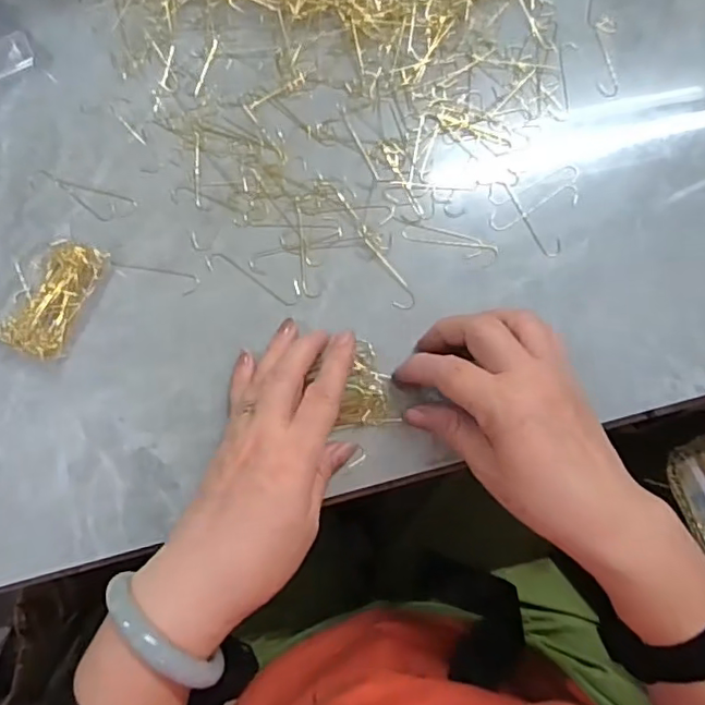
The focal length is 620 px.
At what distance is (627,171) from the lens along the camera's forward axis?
0.41 m

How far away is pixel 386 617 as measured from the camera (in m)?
0.46

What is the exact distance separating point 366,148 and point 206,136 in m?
0.11

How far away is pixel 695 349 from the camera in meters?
0.39

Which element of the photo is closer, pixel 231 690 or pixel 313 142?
pixel 231 690

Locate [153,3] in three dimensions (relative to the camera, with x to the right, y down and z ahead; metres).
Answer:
(-0.140, -0.246, 0.419)

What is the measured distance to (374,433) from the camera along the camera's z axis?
0.37 metres

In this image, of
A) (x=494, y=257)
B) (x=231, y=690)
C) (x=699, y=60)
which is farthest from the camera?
(x=699, y=60)

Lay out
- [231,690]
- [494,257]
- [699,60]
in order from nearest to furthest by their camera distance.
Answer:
[231,690] → [494,257] → [699,60]

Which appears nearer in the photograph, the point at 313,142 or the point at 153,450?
the point at 153,450

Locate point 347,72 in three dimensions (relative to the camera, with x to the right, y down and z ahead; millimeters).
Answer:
(-4, -195, 417)

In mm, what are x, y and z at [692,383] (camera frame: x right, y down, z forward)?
(208, 17, 382)

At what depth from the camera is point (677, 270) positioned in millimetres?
395

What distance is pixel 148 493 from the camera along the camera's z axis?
36.2 centimetres

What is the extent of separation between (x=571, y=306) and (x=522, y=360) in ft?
0.28

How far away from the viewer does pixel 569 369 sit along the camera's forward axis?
13.12 inches

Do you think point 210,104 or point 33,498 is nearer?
point 33,498

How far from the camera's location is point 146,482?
363 millimetres

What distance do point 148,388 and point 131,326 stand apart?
4.0 centimetres

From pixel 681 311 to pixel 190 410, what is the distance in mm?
311

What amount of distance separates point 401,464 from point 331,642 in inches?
6.70

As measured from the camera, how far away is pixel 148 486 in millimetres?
362

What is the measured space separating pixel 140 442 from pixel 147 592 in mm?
100
